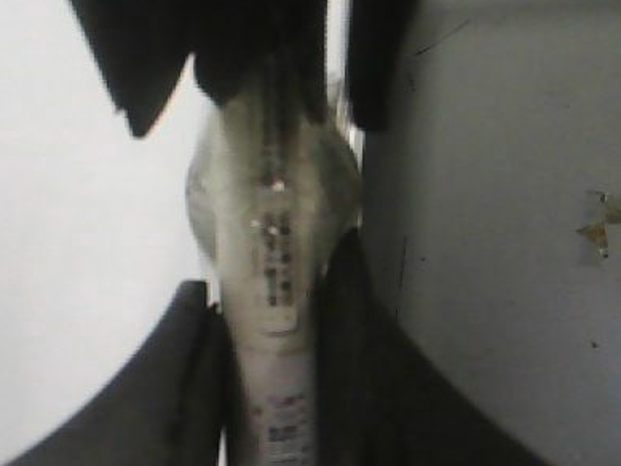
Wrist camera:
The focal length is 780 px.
<question>What's the as-the-crow-flies distance from the marker at column 276, row 452 to the surface at column 486, row 146?
a: 568 mm
b: 1070 mm
c: 302 mm</question>
<answer>b</answer>
<question>What's the as-the-crow-flies distance from the surface at column 136, row 149 to the surface at column 162, row 371?
a: 276 mm
b: 151 mm</question>
<answer>a</answer>
<question>What's the as-the-crow-flies distance from the surface at column 454, row 67 to the surface at column 586, row 425?
a: 938 mm
b: 306 mm
c: 175 mm
d: 536 mm</question>
<answer>d</answer>
<question>What's the as-the-crow-flies distance from the surface at column 551, row 85 to the surface at column 308, row 31?
a: 2356 mm
b: 10845 mm
c: 1098 mm
d: 5054 mm</question>
<answer>c</answer>
<question>Find the distance between the marker at column 276, row 452 and the camera.
a: 24 mm
b: 11 mm
c: 114 mm
d: 53 mm</question>
<answer>c</answer>
<question>Depth to the surface at column 308, row 31, please.
a: 105 mm
b: 67 mm</question>
<answer>a</answer>
<question>Camera-to-surface at column 136, row 149 range?
a: 525 mm
b: 357 mm</question>
<answer>b</answer>
